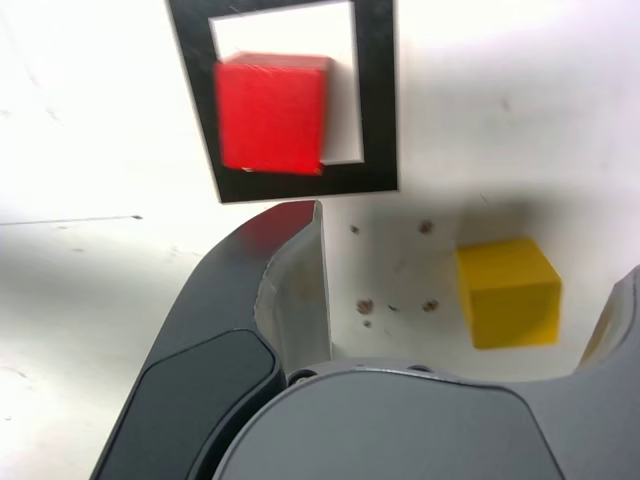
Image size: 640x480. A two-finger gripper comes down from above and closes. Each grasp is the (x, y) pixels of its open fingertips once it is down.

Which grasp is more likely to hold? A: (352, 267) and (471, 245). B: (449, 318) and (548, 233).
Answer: B

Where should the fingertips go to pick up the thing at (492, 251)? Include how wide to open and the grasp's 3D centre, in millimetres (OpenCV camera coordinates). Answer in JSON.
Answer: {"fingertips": [[438, 289], [561, 274]], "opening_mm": 64, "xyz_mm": [98, 23, 211]}

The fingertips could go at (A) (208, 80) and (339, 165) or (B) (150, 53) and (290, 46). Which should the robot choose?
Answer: A

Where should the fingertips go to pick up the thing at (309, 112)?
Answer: [[216, 103], [352, 108]]

